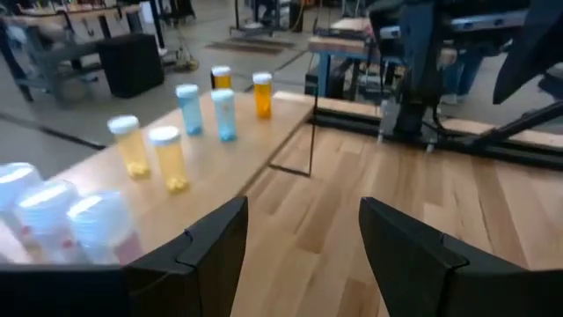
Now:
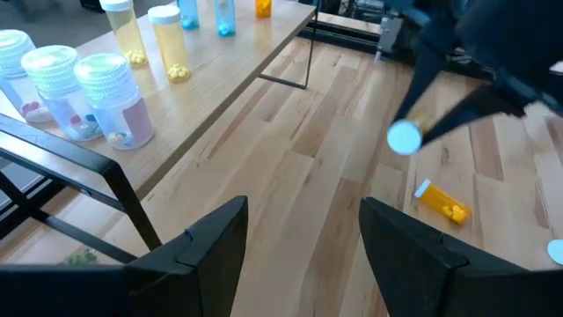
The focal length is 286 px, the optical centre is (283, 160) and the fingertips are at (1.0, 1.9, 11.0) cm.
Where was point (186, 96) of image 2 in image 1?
[183, 208]
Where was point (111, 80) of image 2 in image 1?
[101, 221]
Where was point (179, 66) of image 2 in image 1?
[179, 178]
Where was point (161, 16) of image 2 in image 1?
[160, 139]
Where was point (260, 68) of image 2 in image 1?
[260, 169]
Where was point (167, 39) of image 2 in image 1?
[166, 157]
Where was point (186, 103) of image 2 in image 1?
[182, 218]
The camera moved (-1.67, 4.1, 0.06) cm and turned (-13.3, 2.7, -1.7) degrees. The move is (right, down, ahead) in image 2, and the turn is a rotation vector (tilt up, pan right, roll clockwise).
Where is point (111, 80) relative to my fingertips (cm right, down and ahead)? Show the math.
Same point in image 1: (101, 221)
Lens distortion: small
With the camera's turn undone = (101, 221) rotated by (13.3, -2.7, 1.7) degrees = (85, 149)
Disparity in y = 149 - 80 = 69 px
Pixels from centre = 149 - 160 = -11 px
Depth = (focal length * move down - pixels from centre * move ahead) / disparity = (286 * 4.1 - (-11) * 0.06) / 69 = (1172.6 - (-0.66)) / 69 = 1173.26 / 69 = 17.0 cm
Right of the camera: about -10.4 cm
Down from the camera: about -4.8 cm
Offset = (right, down, depth) - fingertips = (-10.4, -4.8, 17.0) - (1.0, 1.9, 11.0) = (-11.4, -6.7, 6.0) cm
Would the fingertips close on that exact spot? no
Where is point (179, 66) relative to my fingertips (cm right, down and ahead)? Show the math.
Same point in image 1: (179, 178)
Lens distortion: small
With the camera's turn undone = (179, 178) rotated by (13.3, -2.7, 1.7) degrees = (162, 107)
Disparity in y = 107 - 66 = 41 px
Pixels from centre = 107 - 160 = -53 px
Depth = (focal length * move down - pixels from centre * move ahead) / disparity = (286 * 4.1 - (-53) * 0.06) / 41 = (1172.6 - (-3.18)) / 41 = 1175.78 / 41 = 28.7 cm
Right of the camera = (x - centre x) * depth / focal length = (179 - 283) * 28.7 / 286 = -10.4 cm
Down from the camera = (y - centre y) * depth / focal length = (66 - 160) * 28.7 / 286 = -9.4 cm
Offset = (right, down, depth) - fingertips = (-10.4, -9.4, 28.7) - (1.0, 1.9, 11.0) = (-11.4, -11.3, 17.7) cm
Would the fingertips close on that exact spot? no
